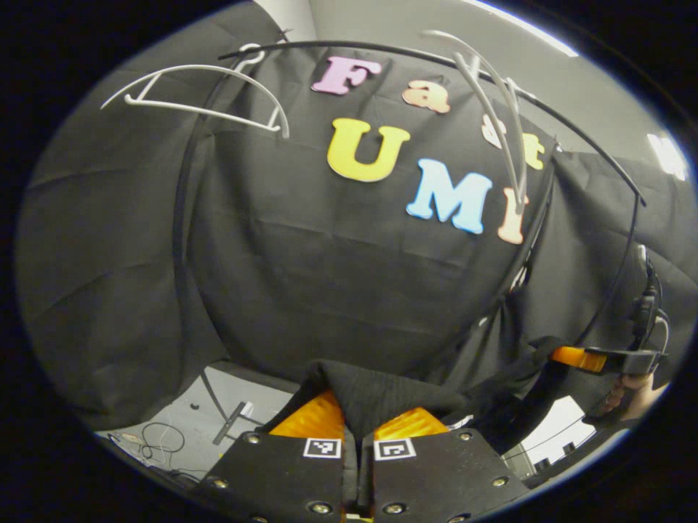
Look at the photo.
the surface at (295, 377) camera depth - 1059 millimeters
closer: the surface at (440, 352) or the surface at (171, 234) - the surface at (171, 234)
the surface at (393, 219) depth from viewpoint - 930 millimeters
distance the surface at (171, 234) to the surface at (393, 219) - 923 millimeters
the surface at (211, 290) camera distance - 899 millimeters
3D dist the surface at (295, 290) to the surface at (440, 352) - 800 millimeters
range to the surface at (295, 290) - 945 millimeters
